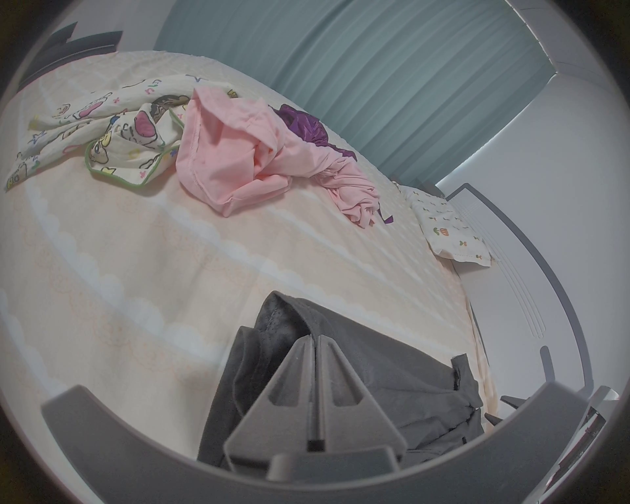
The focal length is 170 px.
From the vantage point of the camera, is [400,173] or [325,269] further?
[400,173]

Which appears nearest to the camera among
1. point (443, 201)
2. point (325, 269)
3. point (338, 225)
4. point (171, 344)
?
point (171, 344)

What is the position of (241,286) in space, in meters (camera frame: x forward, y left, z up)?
(0.124, 0.056, -0.027)

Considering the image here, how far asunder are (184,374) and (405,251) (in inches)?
18.47

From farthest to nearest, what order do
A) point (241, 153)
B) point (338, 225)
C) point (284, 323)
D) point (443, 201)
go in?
1. point (443, 201)
2. point (338, 225)
3. point (241, 153)
4. point (284, 323)

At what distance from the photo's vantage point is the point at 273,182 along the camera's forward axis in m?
0.179

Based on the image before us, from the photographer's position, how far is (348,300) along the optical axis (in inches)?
7.38

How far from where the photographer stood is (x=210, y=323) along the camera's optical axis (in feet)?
0.320

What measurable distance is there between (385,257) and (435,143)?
1505 mm

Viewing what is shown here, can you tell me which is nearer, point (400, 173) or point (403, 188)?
point (403, 188)

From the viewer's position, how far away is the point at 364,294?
21.1 cm

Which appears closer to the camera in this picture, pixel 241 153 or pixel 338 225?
pixel 241 153

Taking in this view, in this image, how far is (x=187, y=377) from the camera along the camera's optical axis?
0.071m

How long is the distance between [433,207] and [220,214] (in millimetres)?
1147

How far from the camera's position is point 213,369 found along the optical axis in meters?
0.083

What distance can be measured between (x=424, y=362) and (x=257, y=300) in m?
0.247

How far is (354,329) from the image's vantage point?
0.510ft

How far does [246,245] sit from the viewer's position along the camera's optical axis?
14.6 cm

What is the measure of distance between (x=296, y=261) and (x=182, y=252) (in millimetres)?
104

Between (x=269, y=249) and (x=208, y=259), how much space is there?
5.7cm

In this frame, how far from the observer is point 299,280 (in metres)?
0.161

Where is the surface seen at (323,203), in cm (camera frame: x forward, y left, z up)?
(27.3, -1.5, 7.9)

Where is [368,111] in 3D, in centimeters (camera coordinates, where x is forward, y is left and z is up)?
(103.1, -41.4, 107.4)
